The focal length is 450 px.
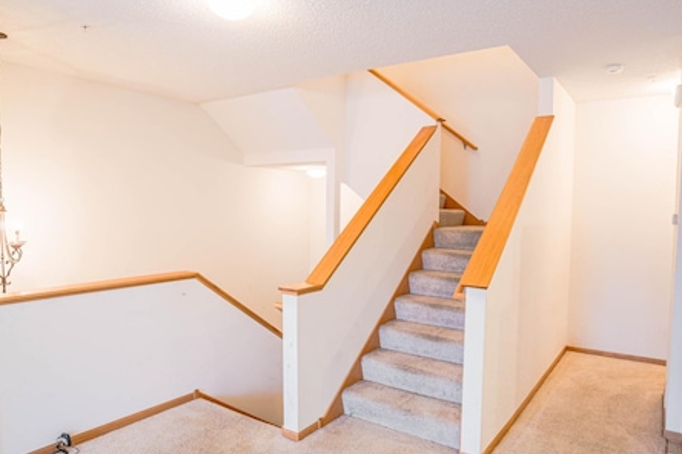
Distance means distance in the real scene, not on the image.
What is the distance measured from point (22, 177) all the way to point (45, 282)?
0.89 m

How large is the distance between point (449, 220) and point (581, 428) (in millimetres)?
2263

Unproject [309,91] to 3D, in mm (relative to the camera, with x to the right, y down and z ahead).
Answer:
(-288, -1303, 4429)

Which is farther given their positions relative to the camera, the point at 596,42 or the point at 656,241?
the point at 656,241

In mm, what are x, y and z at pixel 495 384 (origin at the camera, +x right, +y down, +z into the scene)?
(926, 941, 2631)

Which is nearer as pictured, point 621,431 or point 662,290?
point 621,431

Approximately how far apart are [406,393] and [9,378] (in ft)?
7.70

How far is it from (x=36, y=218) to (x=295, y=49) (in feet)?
8.50

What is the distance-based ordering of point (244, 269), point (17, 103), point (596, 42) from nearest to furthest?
1. point (596, 42)
2. point (17, 103)
3. point (244, 269)

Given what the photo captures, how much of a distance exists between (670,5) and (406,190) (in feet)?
6.85

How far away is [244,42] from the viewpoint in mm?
3032

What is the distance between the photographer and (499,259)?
2.53 metres

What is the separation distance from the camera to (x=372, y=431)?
9.57ft

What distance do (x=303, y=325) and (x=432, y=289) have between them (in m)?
1.34

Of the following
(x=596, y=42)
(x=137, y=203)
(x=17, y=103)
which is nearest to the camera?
(x=596, y=42)

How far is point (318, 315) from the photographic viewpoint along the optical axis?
2.95 metres

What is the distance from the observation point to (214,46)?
3137 mm

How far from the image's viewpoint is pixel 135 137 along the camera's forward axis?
453 cm

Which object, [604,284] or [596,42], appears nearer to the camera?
[596,42]

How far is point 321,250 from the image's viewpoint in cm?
642

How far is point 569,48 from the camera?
2831mm

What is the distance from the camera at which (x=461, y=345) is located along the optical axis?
308 cm

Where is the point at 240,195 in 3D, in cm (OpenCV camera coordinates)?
(-119, -37, 556)
